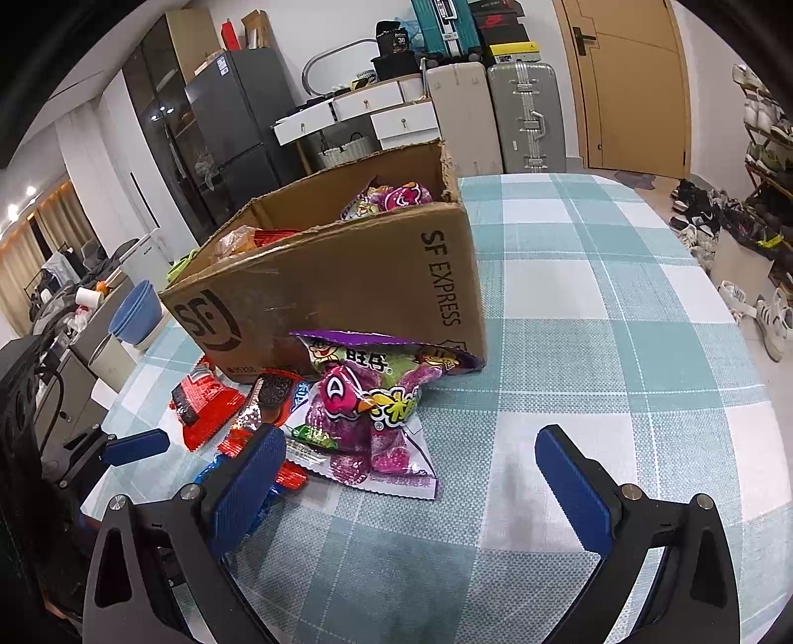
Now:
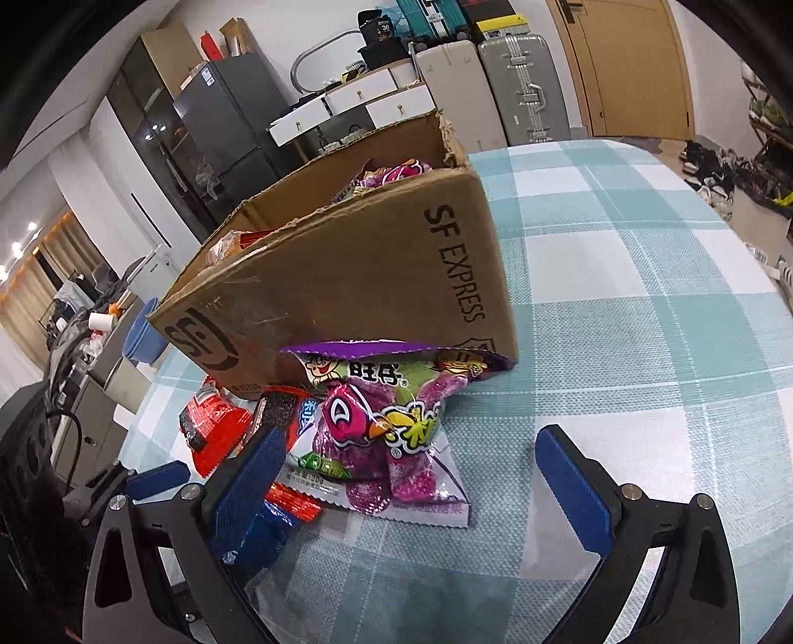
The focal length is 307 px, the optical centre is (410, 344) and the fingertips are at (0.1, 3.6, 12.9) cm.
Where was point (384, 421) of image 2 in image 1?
[371, 399]
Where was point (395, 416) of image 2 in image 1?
[379, 397]
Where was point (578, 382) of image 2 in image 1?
[536, 386]
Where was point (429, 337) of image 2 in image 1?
[413, 335]
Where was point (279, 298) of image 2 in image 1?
[290, 290]
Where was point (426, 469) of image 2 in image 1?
[402, 447]
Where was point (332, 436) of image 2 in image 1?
[325, 409]
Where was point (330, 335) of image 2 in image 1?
[329, 326]
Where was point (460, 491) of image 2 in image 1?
[429, 468]
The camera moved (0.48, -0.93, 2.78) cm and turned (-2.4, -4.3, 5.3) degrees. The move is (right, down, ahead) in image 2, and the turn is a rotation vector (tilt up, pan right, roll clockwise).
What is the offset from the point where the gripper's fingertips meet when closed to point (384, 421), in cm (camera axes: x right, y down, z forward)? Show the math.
Same point in image 1: (371, 399)
Lens distortion: small
Corrected for the turn = (371, 399) rotated by (2.4, 4.3, -5.3) degrees = (399, 388)
Disparity in y = 388 − 421 = -33 px
Pixels from centre = 388 − 344 = 44 px
Depth = (focal length × move down − pixels from centre × move ahead) / disparity = (307 × (-0.93) − 44 × 2.78) / (-33) = (-285.51 − 122.32) / (-33) = -407.83 / (-33) = 12.4 cm
Right of the camera = (x − centre x) × depth / focal length = (384 − 410) × 12.4 / 307 = -1.1 cm
Down from the camera = (y − centre y) × depth / focal length = (421 − 344) × 12.4 / 307 = 3.1 cm
From the fingertips = (right, down, depth) − fingertips = (-1.1, 3.1, 12.4) − (0.1, 3.6, 12.9) = (-1.2, -0.5, -0.5) cm
Would closing now pinch that exact spot? yes
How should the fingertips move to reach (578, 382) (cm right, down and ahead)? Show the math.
Same point in image 1: (536, 386)
Lens distortion: too large to triangulate
Estimated depth ≈ 14.2 cm
Right of the camera ≈ 8.7 cm
Down from the camera ≈ 2.0 cm
From the fingertips = (right, down, depth) − fingertips = (8.7, 2.0, 14.2) − (0.1, 3.6, 12.9) = (8.6, -1.6, 1.3) cm
Would closing now pinch that exact spot? no
